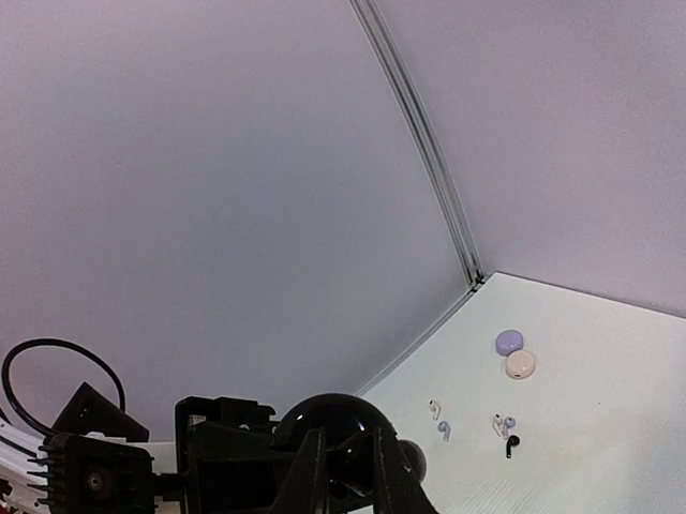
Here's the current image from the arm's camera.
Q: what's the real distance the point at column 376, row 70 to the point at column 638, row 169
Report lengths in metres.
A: 0.478
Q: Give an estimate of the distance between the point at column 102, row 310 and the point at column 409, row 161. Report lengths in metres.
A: 0.601
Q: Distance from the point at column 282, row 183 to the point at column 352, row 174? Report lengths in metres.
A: 0.130
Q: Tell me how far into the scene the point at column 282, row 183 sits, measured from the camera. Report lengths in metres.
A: 0.571
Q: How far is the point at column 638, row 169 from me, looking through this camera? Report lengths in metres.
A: 0.379
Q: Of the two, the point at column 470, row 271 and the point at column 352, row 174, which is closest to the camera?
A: point at column 352, row 174
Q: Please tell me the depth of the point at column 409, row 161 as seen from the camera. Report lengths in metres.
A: 0.690
